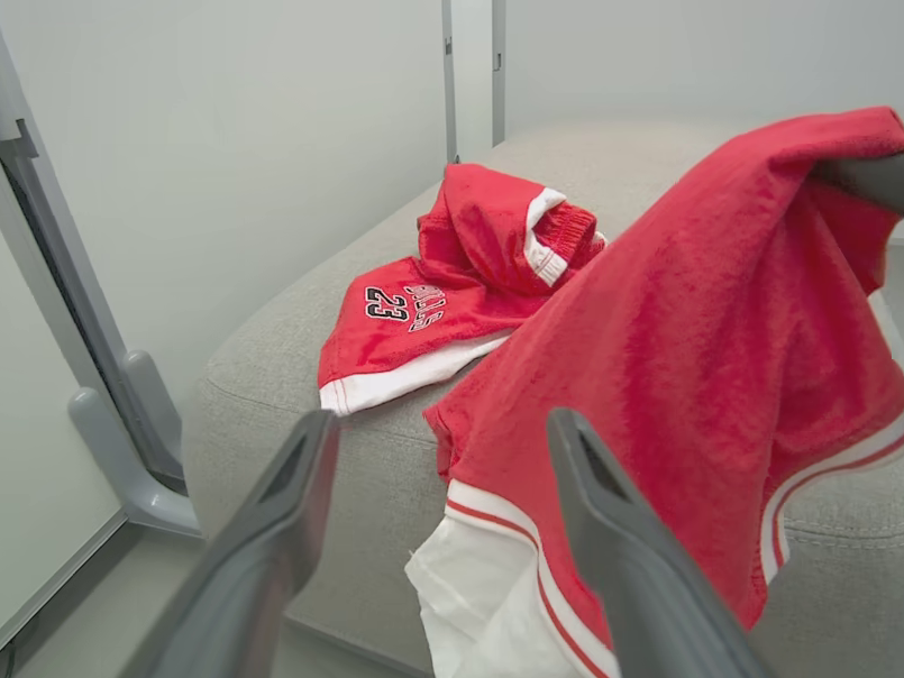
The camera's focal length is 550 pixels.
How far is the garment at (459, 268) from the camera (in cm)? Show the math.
Physical span ≈ 21.7 cm
Edge pixels: (321, 400), (546, 187)
Apparent span = sqrt((546 - 321)^2 + (400 - 187)^2) = 310 px
Distance from the camera = focal length * physical span / apparent span = 550 * 21.7 / 310 = 38.5 cm
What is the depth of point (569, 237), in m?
0.389
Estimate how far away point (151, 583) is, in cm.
67.0
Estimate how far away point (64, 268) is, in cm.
55.1
